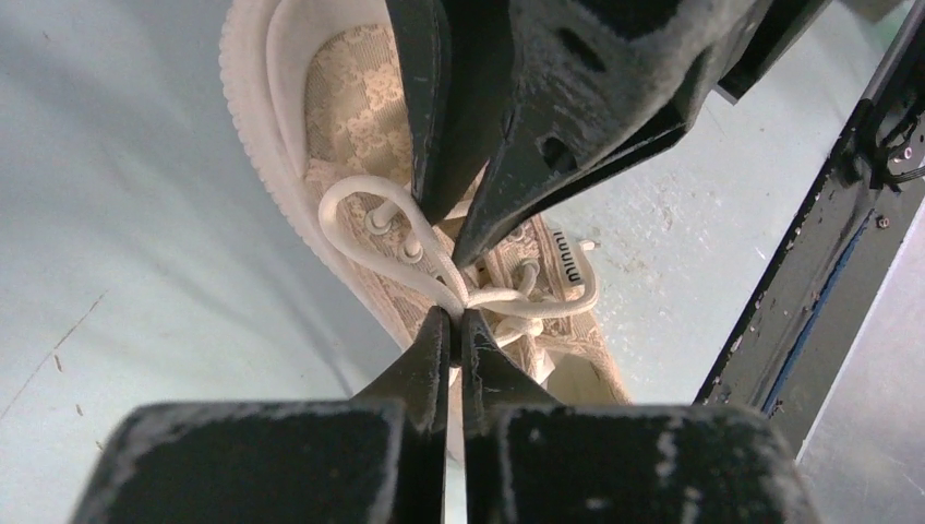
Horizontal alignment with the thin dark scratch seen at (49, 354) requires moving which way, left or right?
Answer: Left.
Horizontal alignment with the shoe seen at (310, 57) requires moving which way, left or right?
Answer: Left.
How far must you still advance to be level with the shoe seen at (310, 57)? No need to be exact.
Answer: 7 centimeters.
